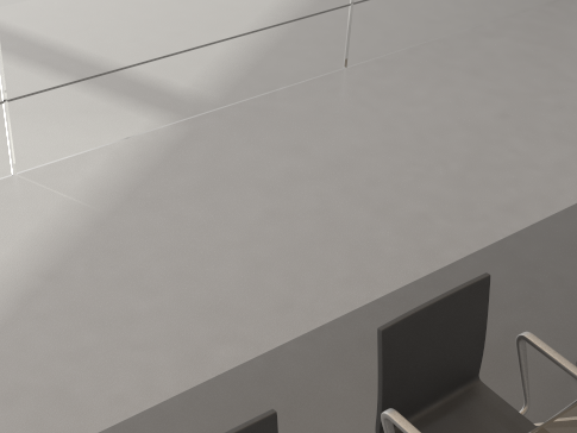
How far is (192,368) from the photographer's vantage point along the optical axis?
3747 mm

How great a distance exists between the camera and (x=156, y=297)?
159 inches

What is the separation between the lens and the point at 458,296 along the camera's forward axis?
2.94m

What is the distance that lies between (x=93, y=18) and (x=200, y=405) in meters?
1.80

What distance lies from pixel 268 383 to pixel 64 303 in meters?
0.86

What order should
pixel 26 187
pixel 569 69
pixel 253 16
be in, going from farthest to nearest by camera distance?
1. pixel 569 69
2. pixel 253 16
3. pixel 26 187

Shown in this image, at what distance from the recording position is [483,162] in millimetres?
4964

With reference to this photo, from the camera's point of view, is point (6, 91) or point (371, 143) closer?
point (6, 91)

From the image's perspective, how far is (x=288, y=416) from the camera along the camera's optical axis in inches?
141

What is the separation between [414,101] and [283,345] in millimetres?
1966

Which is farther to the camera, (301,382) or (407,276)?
(407,276)

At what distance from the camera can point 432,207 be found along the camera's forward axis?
15.2 feet

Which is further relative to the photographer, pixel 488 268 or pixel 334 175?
pixel 334 175

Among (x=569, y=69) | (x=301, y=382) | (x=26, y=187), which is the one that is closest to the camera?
(x=301, y=382)

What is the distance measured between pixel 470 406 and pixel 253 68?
258cm

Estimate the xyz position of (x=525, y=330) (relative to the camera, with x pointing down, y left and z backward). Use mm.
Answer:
(436, -910, -4012)

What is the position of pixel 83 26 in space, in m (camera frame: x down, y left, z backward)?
(-0.79, 0.85, -4.49)

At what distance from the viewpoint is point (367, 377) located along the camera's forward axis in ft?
12.3

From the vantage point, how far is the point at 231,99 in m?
5.22

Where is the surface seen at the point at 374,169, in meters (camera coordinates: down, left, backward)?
(-0.21, -0.39, -4.86)

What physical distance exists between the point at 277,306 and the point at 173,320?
41 cm

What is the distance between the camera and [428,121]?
17.2 feet

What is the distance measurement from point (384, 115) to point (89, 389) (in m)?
2.27
